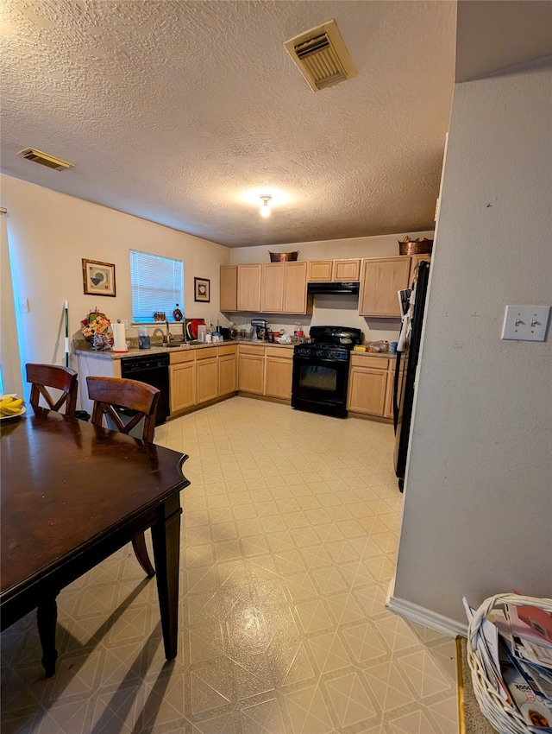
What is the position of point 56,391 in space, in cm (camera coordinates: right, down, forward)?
(-229, 26, 320)

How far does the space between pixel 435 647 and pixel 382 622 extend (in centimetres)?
21

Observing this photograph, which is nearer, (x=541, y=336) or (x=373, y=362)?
(x=541, y=336)

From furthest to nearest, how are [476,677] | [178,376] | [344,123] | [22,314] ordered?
[178,376]
[22,314]
[344,123]
[476,677]

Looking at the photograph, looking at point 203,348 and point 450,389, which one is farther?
point 203,348

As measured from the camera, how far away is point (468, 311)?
3.79 ft

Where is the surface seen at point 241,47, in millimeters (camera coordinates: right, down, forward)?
(-141, -1320, 1267)

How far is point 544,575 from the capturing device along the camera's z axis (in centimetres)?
116

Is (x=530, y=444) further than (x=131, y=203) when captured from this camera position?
No

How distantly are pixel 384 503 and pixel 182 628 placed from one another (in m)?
1.51

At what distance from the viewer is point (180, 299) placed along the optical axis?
4.46 m

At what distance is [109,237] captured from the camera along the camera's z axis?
3.45 m

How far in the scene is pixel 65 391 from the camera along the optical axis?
1719 millimetres

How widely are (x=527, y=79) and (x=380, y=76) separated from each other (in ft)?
2.15

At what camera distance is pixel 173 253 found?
167 inches

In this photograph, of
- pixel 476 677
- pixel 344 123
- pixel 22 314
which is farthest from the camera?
pixel 22 314

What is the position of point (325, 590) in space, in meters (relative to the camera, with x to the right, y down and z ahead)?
(0.25, 1.11, 1.52)

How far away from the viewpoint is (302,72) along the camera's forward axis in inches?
54.1

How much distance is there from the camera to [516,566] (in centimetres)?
120

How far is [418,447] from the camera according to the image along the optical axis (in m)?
1.30

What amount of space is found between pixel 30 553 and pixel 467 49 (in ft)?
5.98

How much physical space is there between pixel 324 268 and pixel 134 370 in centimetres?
277

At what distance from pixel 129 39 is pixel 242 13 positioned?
1.62 feet
